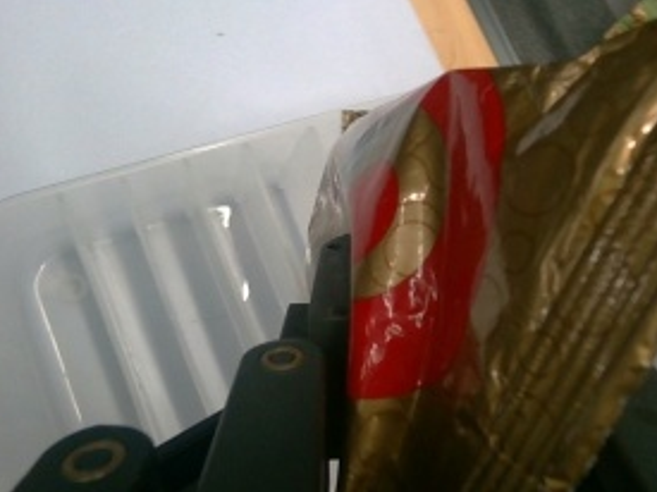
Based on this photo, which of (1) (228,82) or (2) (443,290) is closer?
(2) (443,290)

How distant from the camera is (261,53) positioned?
0.308 m

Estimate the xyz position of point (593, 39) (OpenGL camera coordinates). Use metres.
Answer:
(0.685, 0.534, -1.282)

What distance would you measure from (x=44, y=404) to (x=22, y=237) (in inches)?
2.99

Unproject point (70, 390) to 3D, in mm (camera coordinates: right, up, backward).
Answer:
(-114, -64, -240)

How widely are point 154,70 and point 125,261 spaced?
4.23 inches

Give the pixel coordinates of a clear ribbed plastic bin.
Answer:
(127, 306)

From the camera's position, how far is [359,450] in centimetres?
7.4

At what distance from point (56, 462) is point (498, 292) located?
56mm

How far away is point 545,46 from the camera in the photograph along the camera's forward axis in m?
1.236

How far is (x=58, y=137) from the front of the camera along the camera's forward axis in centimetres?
26.8

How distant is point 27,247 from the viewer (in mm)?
251

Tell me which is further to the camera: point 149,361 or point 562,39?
point 562,39

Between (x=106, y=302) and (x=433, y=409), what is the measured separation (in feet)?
0.714

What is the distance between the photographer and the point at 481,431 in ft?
0.198

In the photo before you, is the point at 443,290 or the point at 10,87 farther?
the point at 10,87

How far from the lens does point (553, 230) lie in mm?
55

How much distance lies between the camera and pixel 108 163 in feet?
0.890
